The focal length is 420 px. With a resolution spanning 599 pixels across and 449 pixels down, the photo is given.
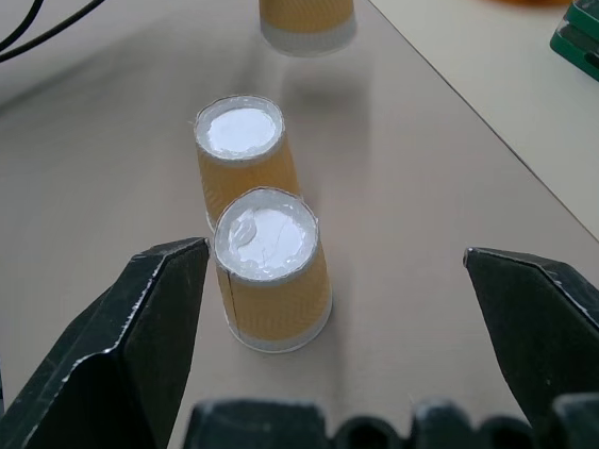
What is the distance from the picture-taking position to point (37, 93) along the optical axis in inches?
14.69

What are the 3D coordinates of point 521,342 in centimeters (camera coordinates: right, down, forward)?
(4.2, 2.2, 7.8)

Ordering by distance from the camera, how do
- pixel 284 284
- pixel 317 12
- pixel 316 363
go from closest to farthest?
1. pixel 284 284
2. pixel 316 363
3. pixel 317 12

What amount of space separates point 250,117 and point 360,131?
12.9cm

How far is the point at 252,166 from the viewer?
23.7 cm

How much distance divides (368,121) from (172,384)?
0.316 m

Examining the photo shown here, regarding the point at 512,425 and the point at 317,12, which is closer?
the point at 512,425

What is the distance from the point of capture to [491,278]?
91 millimetres

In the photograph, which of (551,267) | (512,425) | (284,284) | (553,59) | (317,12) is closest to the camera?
(512,425)

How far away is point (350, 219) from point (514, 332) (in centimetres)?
22.3

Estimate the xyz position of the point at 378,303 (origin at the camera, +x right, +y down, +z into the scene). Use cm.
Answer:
(5.0, 5.0, 26.6)

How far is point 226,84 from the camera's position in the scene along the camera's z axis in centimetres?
38.2

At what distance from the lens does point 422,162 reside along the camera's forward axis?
1.088ft

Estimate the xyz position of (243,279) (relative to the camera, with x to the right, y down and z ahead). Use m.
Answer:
(-0.025, 0.025, 0.191)

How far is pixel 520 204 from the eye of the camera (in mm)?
307

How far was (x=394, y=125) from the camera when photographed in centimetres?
35.5

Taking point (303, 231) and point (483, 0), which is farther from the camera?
point (483, 0)

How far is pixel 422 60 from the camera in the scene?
40.2 cm

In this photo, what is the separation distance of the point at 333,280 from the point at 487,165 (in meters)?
0.161

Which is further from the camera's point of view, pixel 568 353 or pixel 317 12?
pixel 317 12

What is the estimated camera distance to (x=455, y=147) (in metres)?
0.340

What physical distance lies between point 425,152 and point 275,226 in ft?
0.606

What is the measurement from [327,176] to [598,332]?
0.887 feet
